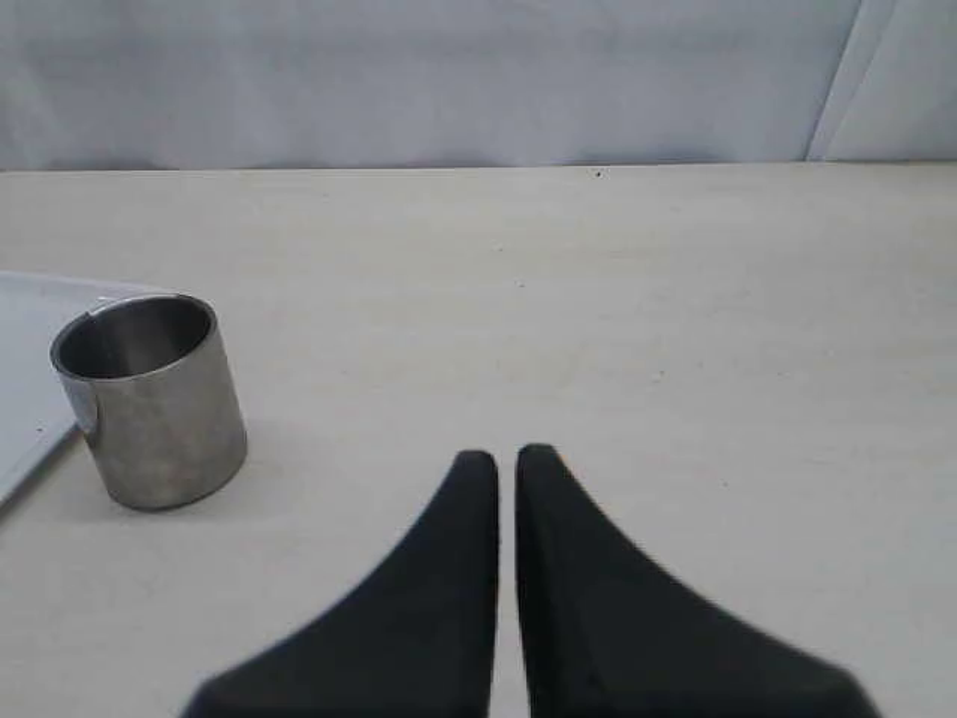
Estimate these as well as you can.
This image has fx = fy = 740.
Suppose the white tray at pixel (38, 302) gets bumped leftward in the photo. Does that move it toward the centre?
no

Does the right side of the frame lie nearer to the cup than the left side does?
no

